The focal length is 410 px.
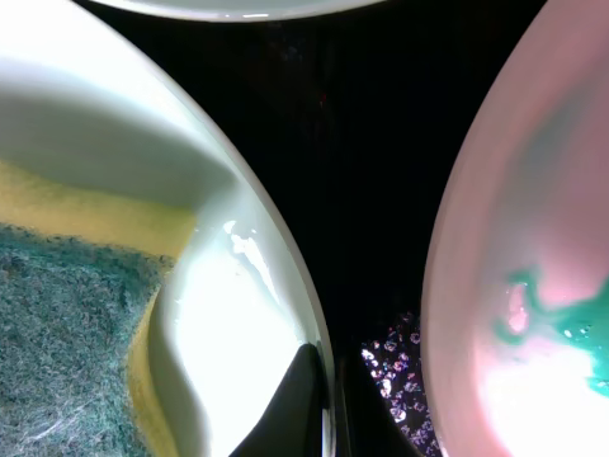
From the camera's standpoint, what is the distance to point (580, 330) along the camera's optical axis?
0.275 feet

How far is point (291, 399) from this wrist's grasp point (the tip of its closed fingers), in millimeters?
29

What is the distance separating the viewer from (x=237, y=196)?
0.284ft

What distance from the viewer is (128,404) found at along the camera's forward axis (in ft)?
0.326

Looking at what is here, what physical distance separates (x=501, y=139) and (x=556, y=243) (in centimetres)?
2.3

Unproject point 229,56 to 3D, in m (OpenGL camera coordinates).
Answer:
(-0.015, 0.034, -0.081)

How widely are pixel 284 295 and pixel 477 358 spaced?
43 millimetres

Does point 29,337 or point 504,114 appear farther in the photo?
point 29,337

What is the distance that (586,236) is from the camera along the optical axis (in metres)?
0.078

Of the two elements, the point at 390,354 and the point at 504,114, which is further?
the point at 390,354

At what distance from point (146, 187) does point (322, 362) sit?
0.173ft

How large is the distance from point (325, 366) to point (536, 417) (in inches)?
1.95

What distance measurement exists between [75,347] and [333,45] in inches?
3.36

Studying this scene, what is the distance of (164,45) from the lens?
81mm

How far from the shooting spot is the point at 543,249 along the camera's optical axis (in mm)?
76

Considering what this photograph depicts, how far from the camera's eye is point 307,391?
7.0 cm

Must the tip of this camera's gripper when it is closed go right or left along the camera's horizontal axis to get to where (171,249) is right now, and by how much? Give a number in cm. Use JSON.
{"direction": "left", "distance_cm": 3.2}

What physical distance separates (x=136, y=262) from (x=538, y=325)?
84 mm

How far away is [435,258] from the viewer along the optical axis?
80 millimetres

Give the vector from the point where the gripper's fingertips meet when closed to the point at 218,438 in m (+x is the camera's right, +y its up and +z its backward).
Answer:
(-0.026, -0.021, -0.014)

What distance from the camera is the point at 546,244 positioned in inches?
2.97

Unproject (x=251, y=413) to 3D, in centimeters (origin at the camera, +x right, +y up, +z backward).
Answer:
(-1.3, -4.7, -10.5)

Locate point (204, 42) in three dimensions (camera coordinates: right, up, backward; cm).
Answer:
(-1.9, 3.6, -8.0)
